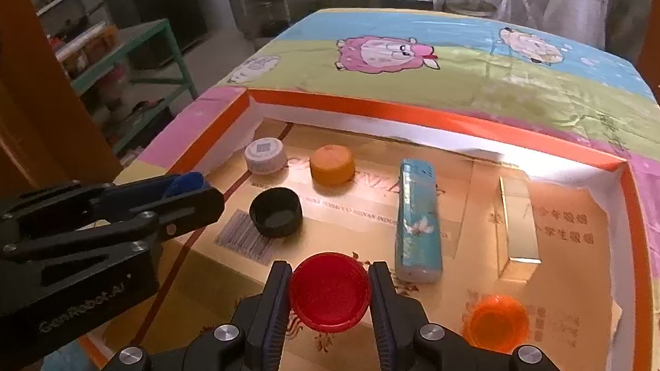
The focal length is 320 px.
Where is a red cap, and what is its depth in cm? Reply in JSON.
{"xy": [330, 290], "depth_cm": 11.4}
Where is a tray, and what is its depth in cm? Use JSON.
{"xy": [436, 117], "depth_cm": 20.3}
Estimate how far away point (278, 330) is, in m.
0.085
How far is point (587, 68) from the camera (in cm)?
29.1
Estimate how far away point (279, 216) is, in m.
0.186
